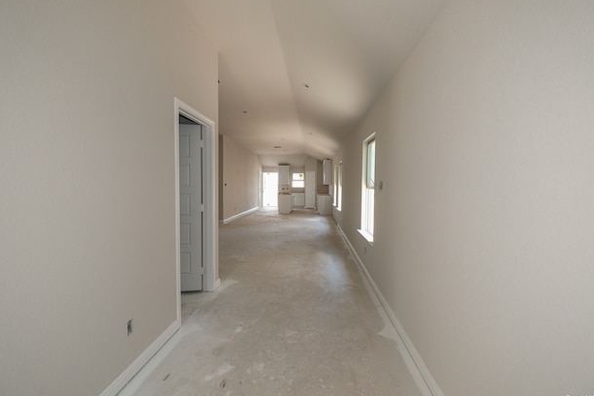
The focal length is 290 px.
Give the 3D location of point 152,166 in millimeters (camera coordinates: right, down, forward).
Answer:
(-1048, -231, 2101)

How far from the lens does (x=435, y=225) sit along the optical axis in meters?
1.81

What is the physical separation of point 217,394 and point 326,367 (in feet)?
2.43

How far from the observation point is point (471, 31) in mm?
1394

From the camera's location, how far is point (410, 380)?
1881 mm

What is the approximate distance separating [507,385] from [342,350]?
1.33m

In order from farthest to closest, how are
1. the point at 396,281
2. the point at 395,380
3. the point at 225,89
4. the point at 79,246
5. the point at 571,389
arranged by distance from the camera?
the point at 225,89 > the point at 396,281 > the point at 395,380 > the point at 79,246 > the point at 571,389

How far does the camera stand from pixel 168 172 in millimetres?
2328

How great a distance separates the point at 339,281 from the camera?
12.8 feet

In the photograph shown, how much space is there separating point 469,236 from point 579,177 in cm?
64

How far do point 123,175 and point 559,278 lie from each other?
2.10 m

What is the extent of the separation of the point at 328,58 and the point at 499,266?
260 cm

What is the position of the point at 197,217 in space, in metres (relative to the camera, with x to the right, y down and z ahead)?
(-1.13, 0.22, 3.27)

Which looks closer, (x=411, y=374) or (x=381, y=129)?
(x=411, y=374)

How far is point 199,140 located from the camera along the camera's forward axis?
10.5 ft

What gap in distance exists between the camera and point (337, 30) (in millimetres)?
2434

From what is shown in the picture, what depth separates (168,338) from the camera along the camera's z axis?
7.69 feet

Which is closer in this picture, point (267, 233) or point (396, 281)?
point (396, 281)

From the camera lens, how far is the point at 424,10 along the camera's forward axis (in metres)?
1.77

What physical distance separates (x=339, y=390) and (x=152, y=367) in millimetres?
1280

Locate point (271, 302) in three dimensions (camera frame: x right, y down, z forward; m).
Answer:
(-0.28, 1.14, 3.16)

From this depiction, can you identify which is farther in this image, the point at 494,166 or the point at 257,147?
the point at 257,147

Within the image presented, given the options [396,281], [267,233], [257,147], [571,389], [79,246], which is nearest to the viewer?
[571,389]
